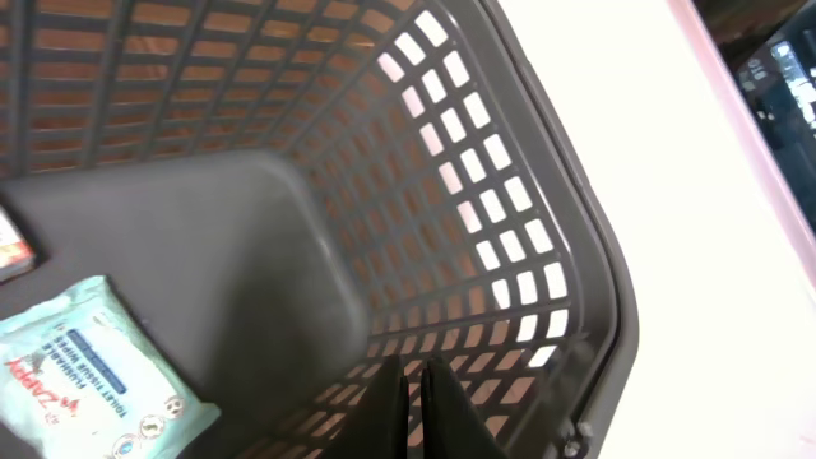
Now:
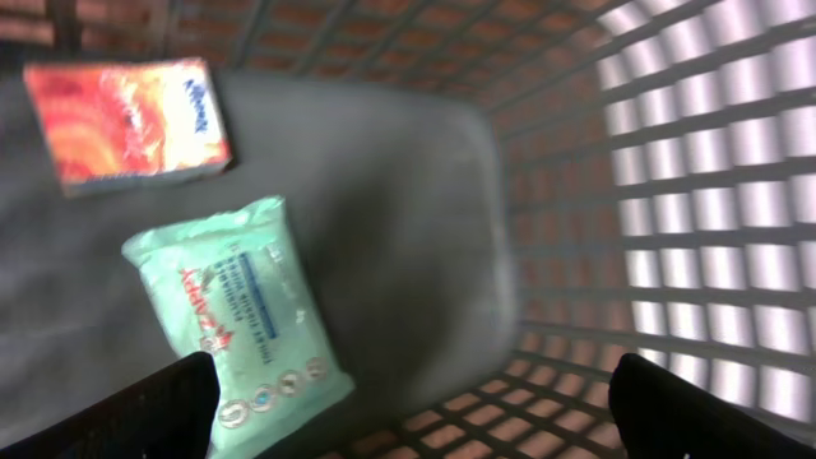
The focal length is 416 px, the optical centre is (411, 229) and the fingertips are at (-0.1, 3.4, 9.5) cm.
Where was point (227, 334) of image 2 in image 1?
[73, 403]
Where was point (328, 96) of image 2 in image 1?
[125, 178]
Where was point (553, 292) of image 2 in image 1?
[398, 272]
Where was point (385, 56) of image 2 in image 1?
[163, 134]
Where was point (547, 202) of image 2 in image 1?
[366, 202]
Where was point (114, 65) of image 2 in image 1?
out of view
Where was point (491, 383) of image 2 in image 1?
[353, 369]
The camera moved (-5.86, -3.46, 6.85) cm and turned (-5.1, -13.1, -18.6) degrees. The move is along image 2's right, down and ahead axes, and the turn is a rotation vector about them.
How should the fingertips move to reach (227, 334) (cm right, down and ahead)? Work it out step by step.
Match in image 1: (73, 403)
Lens distortion: small
Corrected for the turn = (73, 403) rotated by (5.1, 13.1, 18.6) degrees = (187, 257)
Shift in y = 257 - 334 = -77 px
Pixels from centre = 257 - 229 = 28 px
Depth = (focal length * move down - pixels from centre * move ahead) / shift = (416 * (-3.46) - 28 * 6.85) / (-77) = (-1439.36 - 191.8) / (-77) = -1631.16 / (-77) = 21.2 cm
Right of the camera = (x - centre x) * depth / focal length = (227 - 411) * 21.2 / 416 = -9.4 cm
Down from the camera = (y - centre y) * depth / focal length = (334 - 229) * 21.2 / 416 = 5.4 cm
From the fingertips = (right, down, depth) - fingertips = (-9.4, 5.4, 21.2) - (-0.1, 3.4, 9.5) = (-9.3, 2.0, 11.7) cm
If I closed now, would that point be between the fingertips? no
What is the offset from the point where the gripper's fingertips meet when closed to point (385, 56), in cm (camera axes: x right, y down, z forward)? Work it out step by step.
Match in image 1: (163, 134)
Lens distortion: small
Corrected for the turn = (163, 134) rotated by (5.1, 13.1, 18.6) degrees = (316, 50)
Shift in x = 316 - 385 = -69 px
Pixels from centre = 316 - 411 = -95 px
Depth = (focal length * move right - pixels from centre * move ahead) / shift = (416 * (-5.86) - (-95) * 6.85) / (-69) = (-2437.76 - (-650.75)) / (-69) = -1787.01 / (-69) = 25.9 cm
Right of the camera = (x - centre x) * depth / focal length = (385 - 411) * 25.9 / 416 = -1.6 cm
Down from the camera = (y - centre y) * depth / focal length = (56 - 229) * 25.9 / 416 = -10.8 cm
From the fingertips = (right, down, depth) - fingertips = (-1.6, -10.8, 25.9) - (-0.1, 3.4, 9.5) = (-1.5, -14.2, 16.4) cm
If I closed now, would that point be between the fingertips? no
